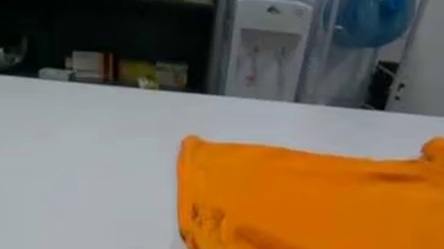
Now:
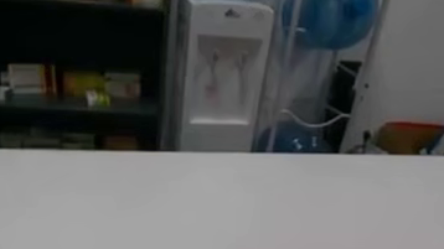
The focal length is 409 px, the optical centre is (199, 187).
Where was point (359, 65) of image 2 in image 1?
[396, 65]
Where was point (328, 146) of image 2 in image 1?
hidden
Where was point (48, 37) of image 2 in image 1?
[109, 29]
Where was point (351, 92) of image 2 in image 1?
[387, 91]
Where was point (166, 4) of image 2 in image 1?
[215, 0]
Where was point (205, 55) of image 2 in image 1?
[247, 47]
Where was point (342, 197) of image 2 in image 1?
[334, 131]
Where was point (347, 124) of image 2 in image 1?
hidden
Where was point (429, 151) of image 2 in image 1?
out of view
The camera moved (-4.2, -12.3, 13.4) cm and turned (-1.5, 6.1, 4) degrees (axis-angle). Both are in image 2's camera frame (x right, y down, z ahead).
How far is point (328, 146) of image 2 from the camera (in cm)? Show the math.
Match in image 1: hidden, so can't triangulate
Depth by eye ≈ 185.7 cm
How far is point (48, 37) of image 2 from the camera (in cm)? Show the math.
Match in image 1: (109, 29)
Lens distortion: small
Corrected for the turn = (109, 29) rotated by (1.5, -6.1, -4) degrees = (49, 20)
Parallax in y = 20 − 37 = -17 px
Pixels from centre = 20 − 187 = -167 px
Depth = (focal length × move down − pixels from centre × move ahead) ÷ parallax = (409 × (-12.3) − (-167) × 13.4) ÷ (-17) = (-5030.7 − (-2237.8)) ÷ (-17) = -2792.9 ÷ (-17) = 164.3 cm
